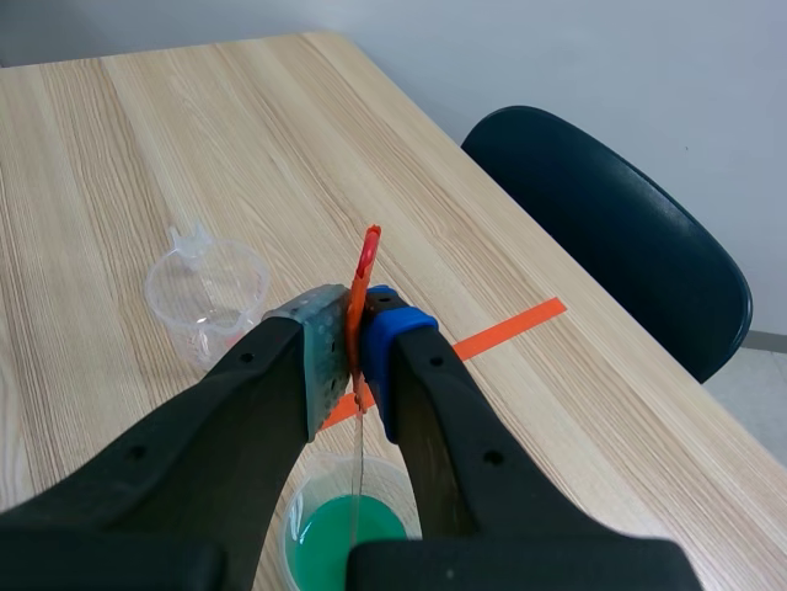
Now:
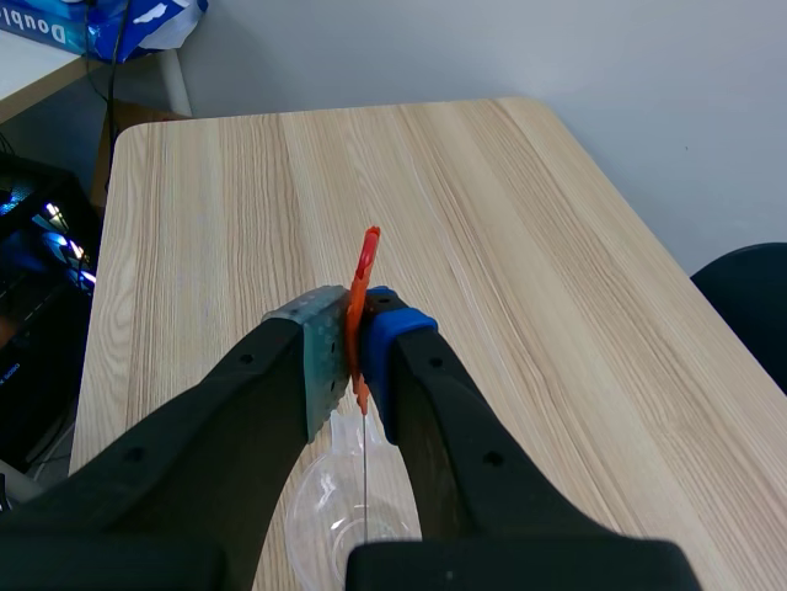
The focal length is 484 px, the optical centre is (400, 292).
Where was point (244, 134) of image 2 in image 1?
[68, 77]
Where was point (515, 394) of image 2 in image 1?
[330, 234]
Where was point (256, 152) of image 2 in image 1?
[83, 90]
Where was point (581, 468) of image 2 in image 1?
[381, 271]
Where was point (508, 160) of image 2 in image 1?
[314, 79]
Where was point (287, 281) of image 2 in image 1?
[131, 183]
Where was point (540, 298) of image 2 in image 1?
[345, 171]
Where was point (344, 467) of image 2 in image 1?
[200, 297]
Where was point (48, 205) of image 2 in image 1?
out of view
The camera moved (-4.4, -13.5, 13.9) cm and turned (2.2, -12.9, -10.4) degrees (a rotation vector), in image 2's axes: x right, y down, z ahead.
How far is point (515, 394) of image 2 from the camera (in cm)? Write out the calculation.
In image 1: (330, 234)
Lens distortion: small
Without the rotation = (330, 234) rotated by (-2.2, 12.9, 10.4) degrees = (449, 251)
Disparity in y = 251 - 394 = -143 px
Pixels from centre = 251 - 292 = -41 px
Depth = (focal length · move down - pixels from centre · move ahead) / disparity = (484 · (-13.5) - (-41) · 13.9) / (-143) = (-6534 - (-569.9)) / (-143) = -5964.1 / (-143) = 41.7 cm
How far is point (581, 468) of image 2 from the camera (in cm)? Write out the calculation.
In image 1: (381, 271)
Lens distortion: small
Without the rotation = (381, 271) rotated by (-2.2, 12.9, 10.4) degrees = (493, 296)
Disparity in y = 296 - 468 = -172 px
Pixels from centre = 296 - 292 = 4 px
Depth = (focal length · move down - pixels from centre · move ahead) / disparity = (484 · (-13.5) - 4 · 13.9) / (-172) = (-6534 - 55.6) / (-172) = -6589.6 / (-172) = 38.3 cm
